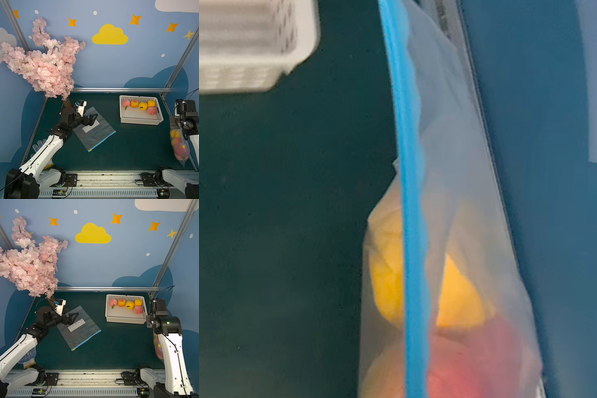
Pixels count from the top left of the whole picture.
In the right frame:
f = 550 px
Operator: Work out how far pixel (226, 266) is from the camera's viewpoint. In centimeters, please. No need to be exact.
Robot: It's 38 centimeters away.
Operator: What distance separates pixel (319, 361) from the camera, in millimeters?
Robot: I'd estimate 390 millimeters.
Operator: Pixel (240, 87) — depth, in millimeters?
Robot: Roughly 389 millimeters from the viewpoint.
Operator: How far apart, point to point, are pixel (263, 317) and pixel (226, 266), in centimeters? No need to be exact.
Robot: That's roughly 4 centimeters.
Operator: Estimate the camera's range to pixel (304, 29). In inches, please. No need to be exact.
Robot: Depth: 13 inches.
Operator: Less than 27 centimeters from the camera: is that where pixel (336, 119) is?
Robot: no
